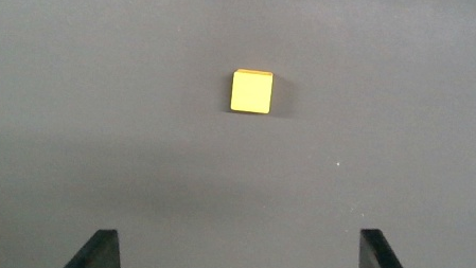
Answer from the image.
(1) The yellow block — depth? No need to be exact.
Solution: 53 cm
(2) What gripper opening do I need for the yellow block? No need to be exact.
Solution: 5 cm
